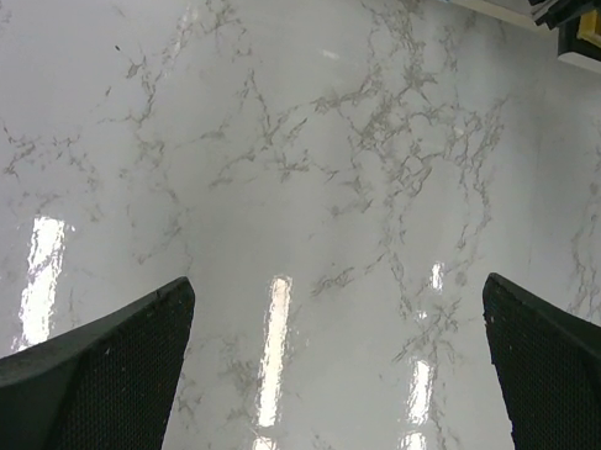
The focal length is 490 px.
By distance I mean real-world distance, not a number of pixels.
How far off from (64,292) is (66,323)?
1.9 cm

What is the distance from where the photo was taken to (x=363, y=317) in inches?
15.14

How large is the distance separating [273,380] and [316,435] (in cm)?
5.8

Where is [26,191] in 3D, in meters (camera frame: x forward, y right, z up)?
(0.310, -0.168, 0.020)

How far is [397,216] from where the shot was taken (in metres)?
0.40

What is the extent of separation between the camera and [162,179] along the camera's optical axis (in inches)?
13.28

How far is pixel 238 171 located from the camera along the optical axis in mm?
355

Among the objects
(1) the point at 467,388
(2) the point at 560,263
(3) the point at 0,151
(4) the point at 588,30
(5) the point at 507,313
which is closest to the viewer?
(5) the point at 507,313

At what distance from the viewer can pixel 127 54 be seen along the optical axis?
332 millimetres

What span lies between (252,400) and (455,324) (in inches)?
7.31

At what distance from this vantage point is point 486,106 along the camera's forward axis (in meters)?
0.43

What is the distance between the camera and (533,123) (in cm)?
45.1

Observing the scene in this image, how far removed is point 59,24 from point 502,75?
0.36 metres

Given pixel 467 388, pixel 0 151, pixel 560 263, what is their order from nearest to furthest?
1. pixel 0 151
2. pixel 467 388
3. pixel 560 263

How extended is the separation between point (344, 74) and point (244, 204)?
0.13 meters

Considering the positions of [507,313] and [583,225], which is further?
[583,225]

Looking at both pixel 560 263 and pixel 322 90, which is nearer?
pixel 322 90

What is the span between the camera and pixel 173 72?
341 mm

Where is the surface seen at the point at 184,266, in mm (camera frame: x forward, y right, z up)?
(340, -79, -29)

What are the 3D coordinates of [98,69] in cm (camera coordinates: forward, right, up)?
(32.5, -13.1, 10.2)

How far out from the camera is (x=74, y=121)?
0.32 m

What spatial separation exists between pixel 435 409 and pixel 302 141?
0.25m

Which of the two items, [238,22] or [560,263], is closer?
[238,22]
